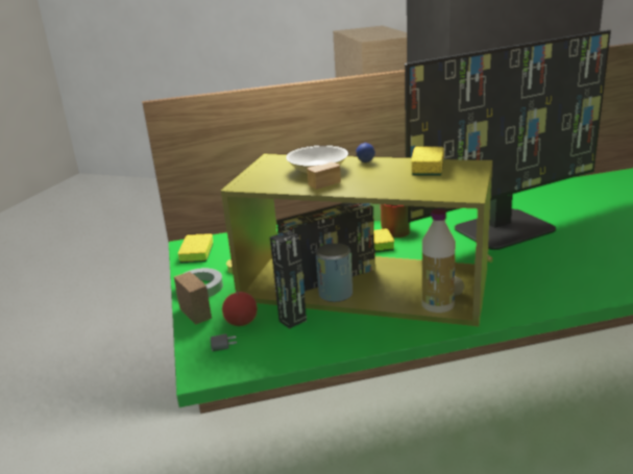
Question: How far is the mug at (394, 220) from me, looking through this camera in meters? Answer in a sentence.
Answer: By my estimate, the mug at (394, 220) is 1.63 m from the camera.

Question: The surface at (491, 234) vs the box at (193, 297), which is nearer the lens? Answer in a sentence.
Answer: Comparing how far the surface at (491, 234) and the box at (193, 297) are from the camera, the nearer is the box at (193, 297).

Question: Does the monitor at (511, 121) appear closer to the camera than the surface at (48, 359) in this picture?
Answer: yes

Question: Pick the nearer of the plug at (220, 342) and the surface at (590, 158). Answer in a sentence.
Answer: From the camera's viewpoint, the closer of the plug at (220, 342) and the surface at (590, 158) is the plug at (220, 342).

Question: Is the surface at (431, 192) or the surface at (313, 274) the nearer one? Answer in a sentence.
Answer: From the camera's viewpoint, the closer of the surface at (431, 192) and the surface at (313, 274) is the surface at (431, 192).

Question: depth from camera for the surface at (174, 267)
I need it in meters. Answer in a sentence.
Answer: The camera depth at the surface at (174, 267) is 1.58 m.

Question: What's the depth of the surface at (544, 158) in this frame in meters? Answer in a sentence.
Answer: The distance between the lens and the surface at (544, 158) is 1.62 m.

